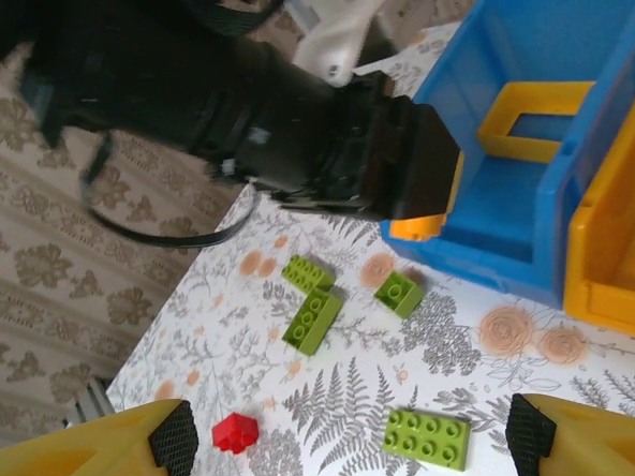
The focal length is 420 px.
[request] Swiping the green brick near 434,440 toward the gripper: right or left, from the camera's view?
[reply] Left.
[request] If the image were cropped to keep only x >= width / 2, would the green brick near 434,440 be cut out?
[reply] No.
